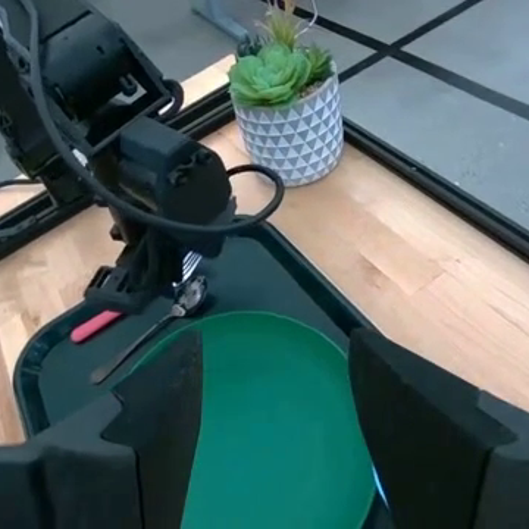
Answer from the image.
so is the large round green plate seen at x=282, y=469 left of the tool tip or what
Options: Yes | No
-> No
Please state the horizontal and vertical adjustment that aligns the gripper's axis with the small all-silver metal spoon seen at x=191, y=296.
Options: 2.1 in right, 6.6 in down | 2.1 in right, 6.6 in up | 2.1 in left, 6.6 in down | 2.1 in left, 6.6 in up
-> 2.1 in left, 6.6 in down
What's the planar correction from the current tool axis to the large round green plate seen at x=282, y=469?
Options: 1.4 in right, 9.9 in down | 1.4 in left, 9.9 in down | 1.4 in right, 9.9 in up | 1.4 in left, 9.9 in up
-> 1.4 in right, 9.9 in down
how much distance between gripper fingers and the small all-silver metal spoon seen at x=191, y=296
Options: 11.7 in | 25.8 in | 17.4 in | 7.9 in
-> 17.4 in
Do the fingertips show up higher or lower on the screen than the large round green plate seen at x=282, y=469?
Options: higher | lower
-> higher
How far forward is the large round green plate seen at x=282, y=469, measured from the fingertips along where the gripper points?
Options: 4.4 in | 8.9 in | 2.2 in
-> 8.9 in
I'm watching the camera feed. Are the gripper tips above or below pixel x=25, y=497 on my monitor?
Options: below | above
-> above
